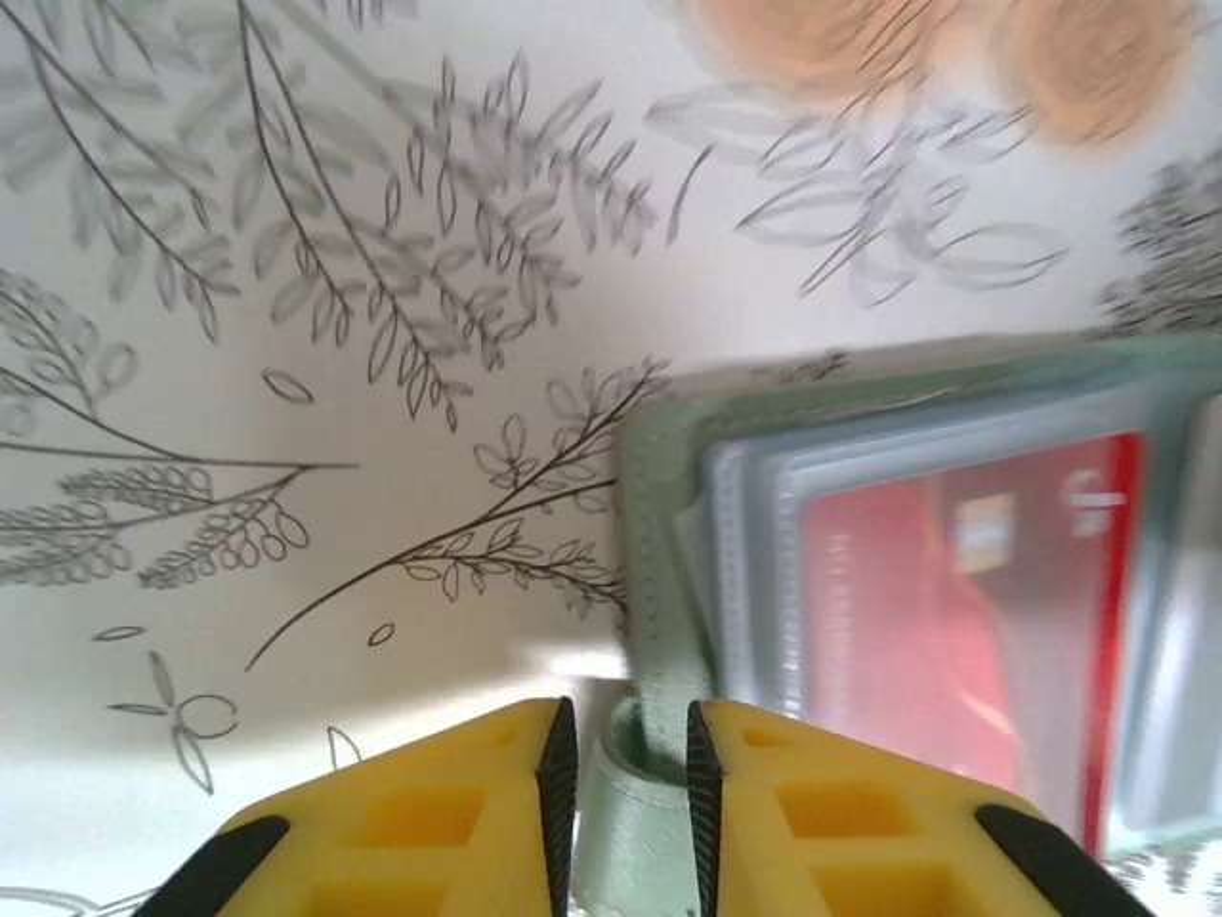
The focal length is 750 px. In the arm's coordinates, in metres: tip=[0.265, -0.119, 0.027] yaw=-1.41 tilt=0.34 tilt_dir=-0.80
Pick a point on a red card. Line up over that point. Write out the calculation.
Red card: at (965, 587)
Going straight down, the gripper lands at: (602, 674)
Offset right in the picture ≈ 0.049 m
Offset up in the picture ≈ 0.012 m
Picture right, in the arm's axes = (cos(yaw), sin(yaw)) = (cos(-1.41), sin(-1.41)) = (0.160, -0.987)
Picture up, in the arm's axes = (-sin(yaw), cos(yaw)) = (0.987, 0.160)
Move = offset right * picture right + offset up * picture up = 0.049 * (0.160, -0.987) + 0.012 * (0.987, 0.160) = (0.020, -0.046) m
Goal = tip + move = (0.265, -0.119) + (0.020, -0.046) = (0.285, -0.165) m
Length of the move = sqrt(0.020^2 + (-0.046)^2) = 0.050 m
Lined up before moving (within 0.02 m)? 0.050 >= 0.02, so no
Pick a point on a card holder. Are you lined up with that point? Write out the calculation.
Card holder: at (638, 797)
Going straight down, the gripper lands at: (602, 674)
Offset right in the picture ≈ 0.003 m
Offset up in the picture ≈ -0.014 m
Picture right, in the arm's axes = (cos(yaw), sin(yaw)) = (cos(-1.41), sin(-1.41)) = (0.160, -0.987)
Picture up, in the arm's axes = (-sin(yaw), cos(yaw)) = (0.987, 0.160)
Move = offset right * picture right + offset up * picture up = 0.003 * (0.160, -0.987) + (-0.014) * (0.987, 0.160) = (-0.013, -0.005) m
Goal = tip + move = (0.265, -0.119) + (-0.013, -0.005) = (0.252, -0.124) m
Length of the move = sqrt((-0.013)^2 + (-0.005)^2) = 0.014 m
Lined up (within 0.02 m)? 0.014 < 0.02, so yes
